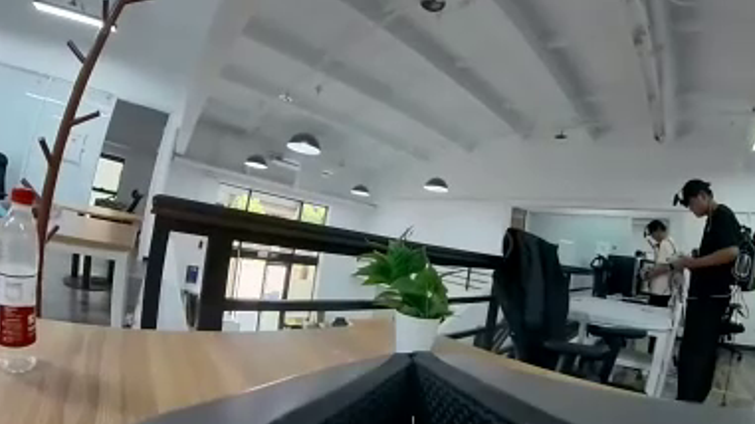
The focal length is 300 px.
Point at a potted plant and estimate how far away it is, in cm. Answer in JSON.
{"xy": [415, 292], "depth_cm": 63.0}
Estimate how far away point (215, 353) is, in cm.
46.3
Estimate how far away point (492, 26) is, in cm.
321.6
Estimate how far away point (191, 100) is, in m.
2.894
